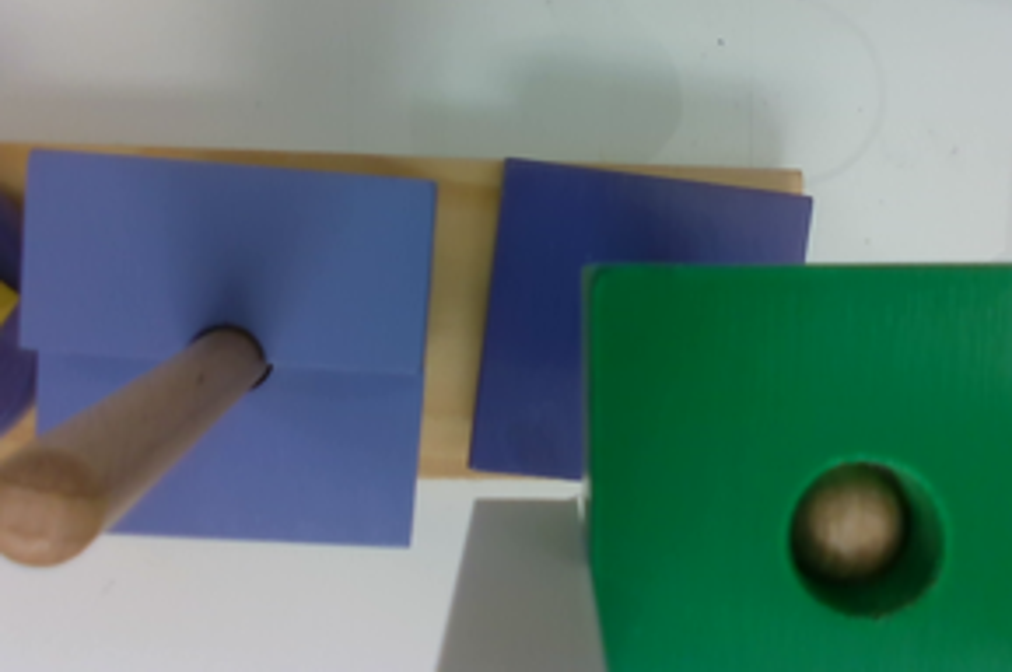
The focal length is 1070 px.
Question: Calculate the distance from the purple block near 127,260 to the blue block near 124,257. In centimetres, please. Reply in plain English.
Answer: Just about 0.1 centimeters.

